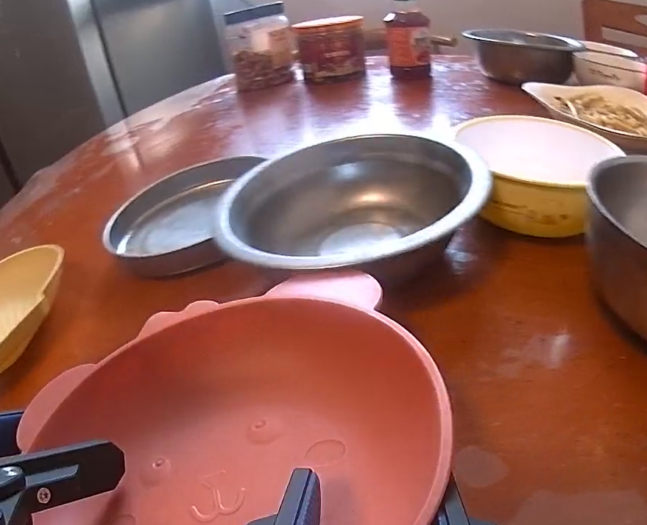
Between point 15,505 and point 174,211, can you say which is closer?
point 15,505

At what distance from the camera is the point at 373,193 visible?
0.281 m

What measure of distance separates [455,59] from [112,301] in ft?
2.202

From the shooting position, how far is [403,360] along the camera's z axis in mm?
134

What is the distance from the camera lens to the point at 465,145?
27.4 cm

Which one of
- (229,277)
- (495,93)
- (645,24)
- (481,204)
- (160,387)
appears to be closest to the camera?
(160,387)

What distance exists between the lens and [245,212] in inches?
10.30

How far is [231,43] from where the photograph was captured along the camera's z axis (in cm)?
65.6

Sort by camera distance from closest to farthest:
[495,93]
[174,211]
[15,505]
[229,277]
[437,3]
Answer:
[15,505] → [229,277] → [174,211] → [495,93] → [437,3]

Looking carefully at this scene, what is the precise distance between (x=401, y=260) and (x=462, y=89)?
437 millimetres

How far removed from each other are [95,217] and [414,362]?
374 millimetres

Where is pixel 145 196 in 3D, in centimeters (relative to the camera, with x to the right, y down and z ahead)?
(-14.6, -5.9, 35.4)

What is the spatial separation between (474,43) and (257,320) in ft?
1.817

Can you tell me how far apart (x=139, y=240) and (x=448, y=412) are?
0.282 meters

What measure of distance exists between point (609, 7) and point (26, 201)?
1.365m

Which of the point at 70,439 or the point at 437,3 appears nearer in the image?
the point at 70,439

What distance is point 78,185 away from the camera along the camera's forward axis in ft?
1.643

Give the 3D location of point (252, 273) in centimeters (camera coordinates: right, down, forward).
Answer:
(-4.2, 0.5, 26.4)

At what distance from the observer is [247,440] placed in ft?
0.493

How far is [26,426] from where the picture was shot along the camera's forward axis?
150mm

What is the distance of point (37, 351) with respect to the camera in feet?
0.820

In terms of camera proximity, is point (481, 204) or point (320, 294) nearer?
point (320, 294)

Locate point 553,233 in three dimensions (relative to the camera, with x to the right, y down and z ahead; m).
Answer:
(0.128, -0.021, 0.234)
